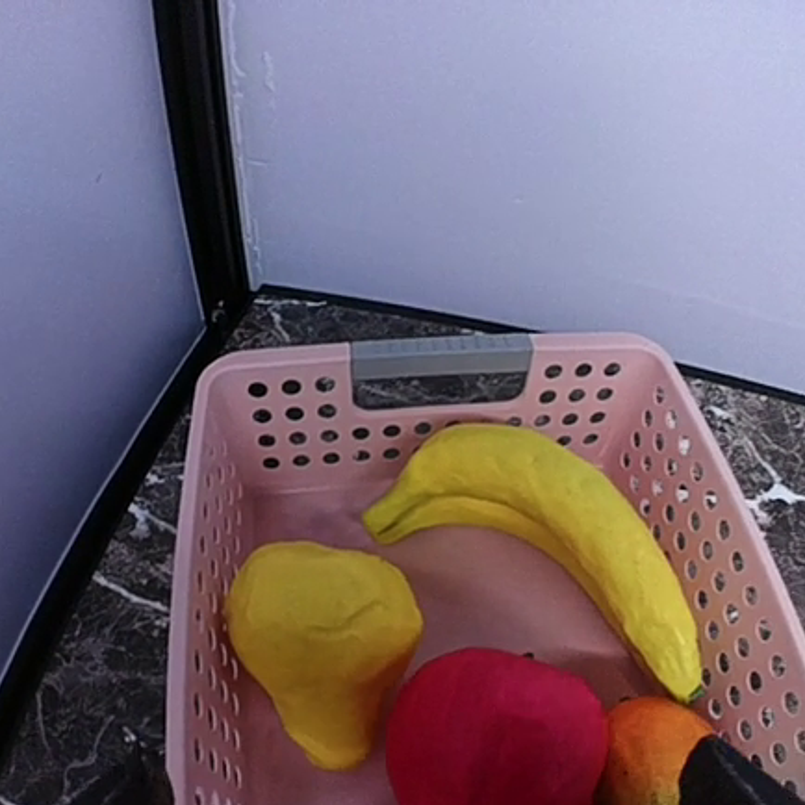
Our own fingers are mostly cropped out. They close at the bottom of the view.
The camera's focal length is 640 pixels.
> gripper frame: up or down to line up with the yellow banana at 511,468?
Down
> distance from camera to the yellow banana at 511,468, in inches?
10.0 inches
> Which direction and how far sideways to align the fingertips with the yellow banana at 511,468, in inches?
Right by 1.4 inches
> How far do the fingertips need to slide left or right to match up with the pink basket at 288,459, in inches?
Left by 2.5 inches
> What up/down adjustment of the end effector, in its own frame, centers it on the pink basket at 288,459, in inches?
Down by 1.6 inches
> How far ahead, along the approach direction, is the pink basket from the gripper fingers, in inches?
8.4 inches
